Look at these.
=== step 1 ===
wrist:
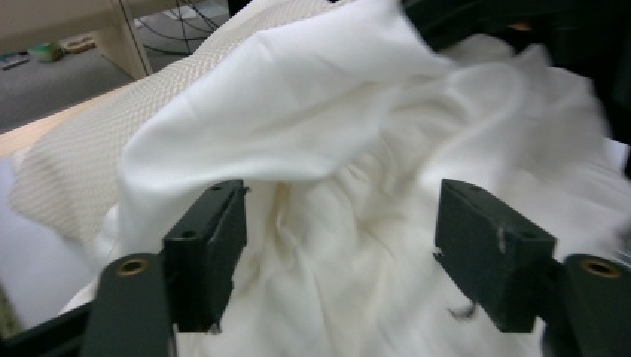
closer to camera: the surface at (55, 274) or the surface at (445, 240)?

The surface at (445, 240).

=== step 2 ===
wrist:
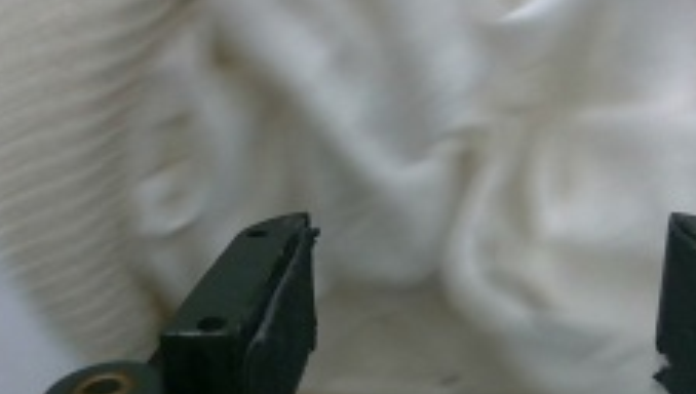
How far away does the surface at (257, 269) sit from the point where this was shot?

3.3 in.

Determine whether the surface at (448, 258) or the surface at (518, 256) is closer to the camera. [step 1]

The surface at (518, 256).

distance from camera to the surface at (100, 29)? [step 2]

6.0 in.

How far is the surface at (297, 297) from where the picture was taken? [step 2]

3.5 in.

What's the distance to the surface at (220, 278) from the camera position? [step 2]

3.3 in.

